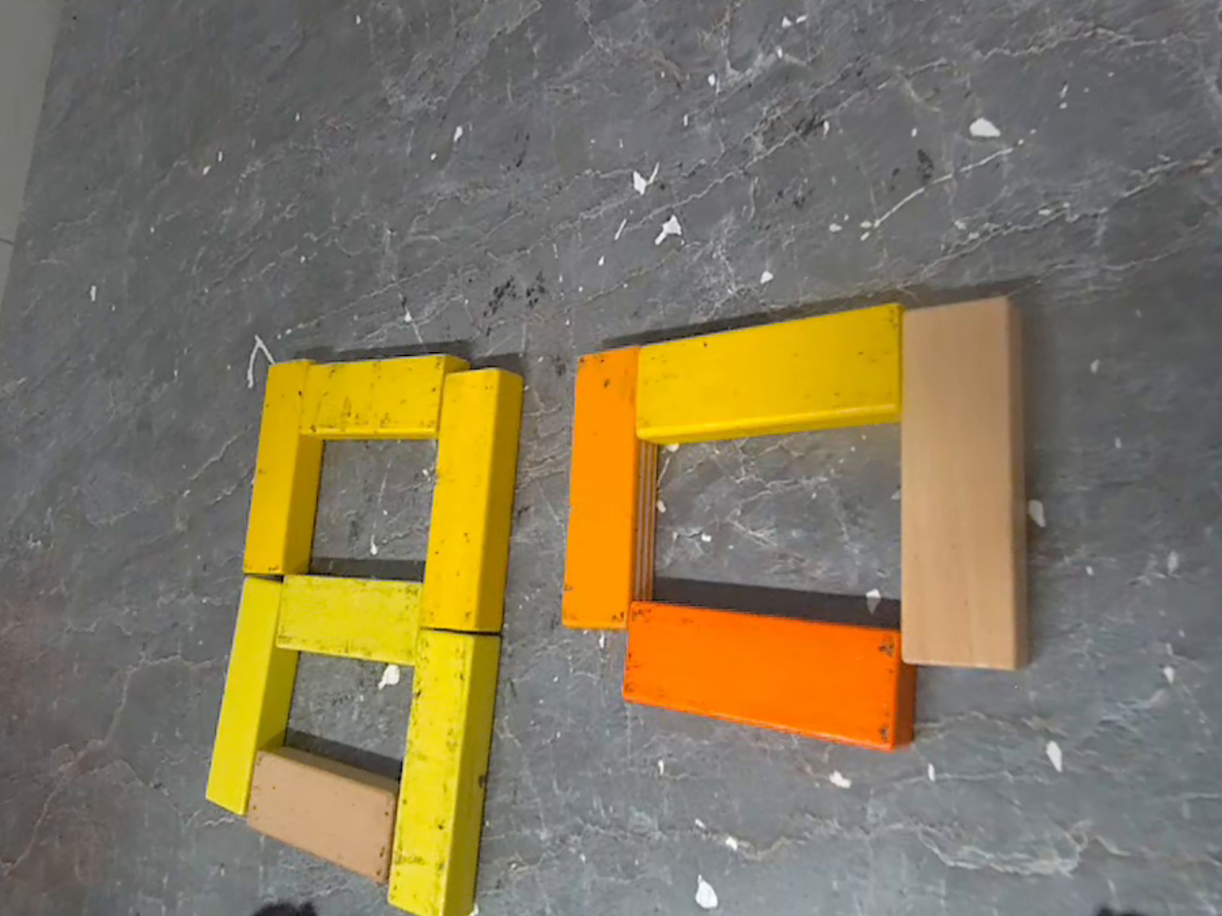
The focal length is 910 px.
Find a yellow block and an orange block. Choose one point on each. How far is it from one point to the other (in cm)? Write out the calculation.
Yellow block: pixel (782, 375), depth ≈ 27.4 cm
Orange block: pixel (791, 676), depth ≈ 25.6 cm
Difference in the image plane ≈ 8.0 cm
Depth difference = 27.4 - 25.6 = 1.8 cm
Distance = √(difference in the image plane² + depth difference²) = √(8.0² + 1.8²) = 8.2 cm
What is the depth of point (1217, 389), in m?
0.222
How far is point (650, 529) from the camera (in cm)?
30.2
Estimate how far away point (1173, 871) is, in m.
0.210
